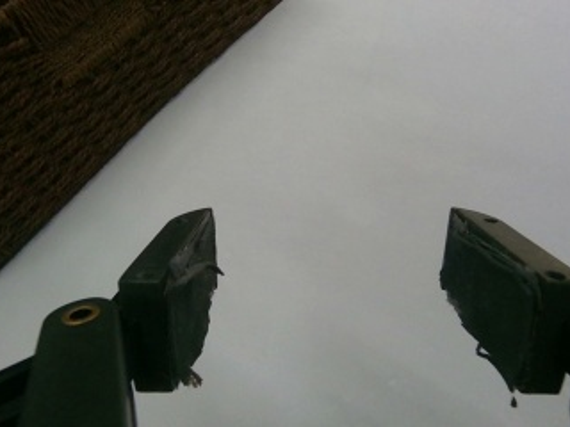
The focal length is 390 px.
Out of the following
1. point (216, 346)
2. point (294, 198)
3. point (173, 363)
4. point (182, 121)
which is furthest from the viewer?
point (182, 121)

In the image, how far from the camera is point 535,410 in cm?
15.0

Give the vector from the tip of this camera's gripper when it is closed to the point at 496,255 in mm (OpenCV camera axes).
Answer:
(32, 2, -33)

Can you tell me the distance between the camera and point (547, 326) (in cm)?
6.7

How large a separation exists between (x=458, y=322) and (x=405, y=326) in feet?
0.079

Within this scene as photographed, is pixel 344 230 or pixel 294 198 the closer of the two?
pixel 344 230

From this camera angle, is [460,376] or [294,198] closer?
[460,376]

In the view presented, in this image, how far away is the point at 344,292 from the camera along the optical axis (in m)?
0.201

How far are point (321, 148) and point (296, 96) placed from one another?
5.9 cm

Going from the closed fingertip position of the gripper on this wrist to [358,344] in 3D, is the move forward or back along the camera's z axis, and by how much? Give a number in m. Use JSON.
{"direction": "forward", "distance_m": 0.073}

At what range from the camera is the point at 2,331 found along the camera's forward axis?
25.9 cm

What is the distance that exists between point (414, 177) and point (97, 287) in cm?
21.2

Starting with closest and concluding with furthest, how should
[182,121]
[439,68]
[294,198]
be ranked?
[294,198] < [439,68] < [182,121]

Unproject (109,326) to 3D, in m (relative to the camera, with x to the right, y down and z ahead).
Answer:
(-0.029, 0.019, 0.066)

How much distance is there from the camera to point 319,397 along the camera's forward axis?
0.585 feet

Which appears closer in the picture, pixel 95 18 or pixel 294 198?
pixel 294 198

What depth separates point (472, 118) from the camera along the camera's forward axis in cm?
23.4

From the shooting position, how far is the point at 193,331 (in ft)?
0.276

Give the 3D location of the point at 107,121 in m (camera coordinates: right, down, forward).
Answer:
(-0.137, -0.071, 0.302)

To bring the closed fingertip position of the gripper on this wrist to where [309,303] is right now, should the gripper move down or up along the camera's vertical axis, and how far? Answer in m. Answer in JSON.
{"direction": "down", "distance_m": 0.041}

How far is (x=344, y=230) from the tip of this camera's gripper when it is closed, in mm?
110

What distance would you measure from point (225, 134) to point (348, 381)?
0.196 m

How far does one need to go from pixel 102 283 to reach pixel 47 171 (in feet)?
0.318

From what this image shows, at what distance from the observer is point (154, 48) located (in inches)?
12.06

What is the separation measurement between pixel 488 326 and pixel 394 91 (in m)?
0.217

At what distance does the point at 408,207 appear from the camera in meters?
0.215

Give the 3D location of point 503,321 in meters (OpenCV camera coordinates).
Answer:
(0.044, 0.022, 0.076)
